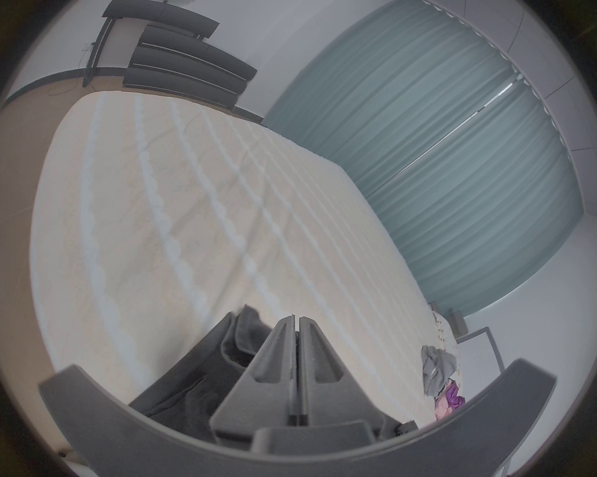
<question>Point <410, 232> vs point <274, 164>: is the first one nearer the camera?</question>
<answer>no</answer>
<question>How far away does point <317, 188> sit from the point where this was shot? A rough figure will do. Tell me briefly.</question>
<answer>513 millimeters from the camera.</answer>
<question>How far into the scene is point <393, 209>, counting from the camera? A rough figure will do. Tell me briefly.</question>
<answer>Roughly 1367 millimeters from the viewpoint.</answer>
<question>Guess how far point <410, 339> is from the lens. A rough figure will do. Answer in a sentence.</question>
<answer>I'd estimate 437 millimeters.</answer>
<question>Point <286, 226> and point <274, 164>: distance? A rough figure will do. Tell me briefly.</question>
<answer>Roughly 204 millimeters in a straight line.</answer>
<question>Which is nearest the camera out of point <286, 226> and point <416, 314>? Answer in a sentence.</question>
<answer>Point <286, 226> is nearer the lens.</answer>
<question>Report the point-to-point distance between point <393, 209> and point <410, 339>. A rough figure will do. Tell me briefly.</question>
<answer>Looks like 1228 millimeters.</answer>
